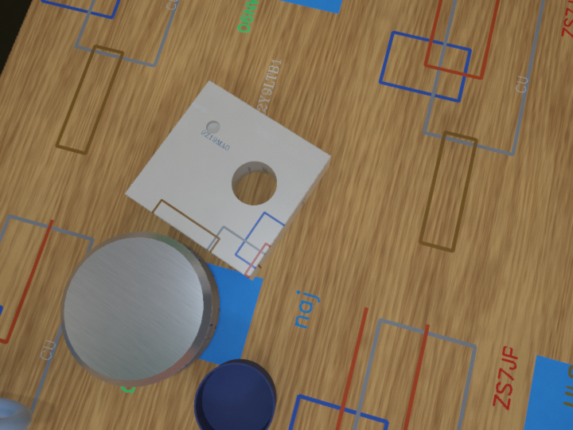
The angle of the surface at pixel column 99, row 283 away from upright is 90°.
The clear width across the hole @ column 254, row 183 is 1 in.
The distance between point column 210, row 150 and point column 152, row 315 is 4 in.
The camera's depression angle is 79°.
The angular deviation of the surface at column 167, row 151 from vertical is 90°.
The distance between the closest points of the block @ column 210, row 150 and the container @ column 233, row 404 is 2 in.
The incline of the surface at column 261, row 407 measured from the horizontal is 0°.
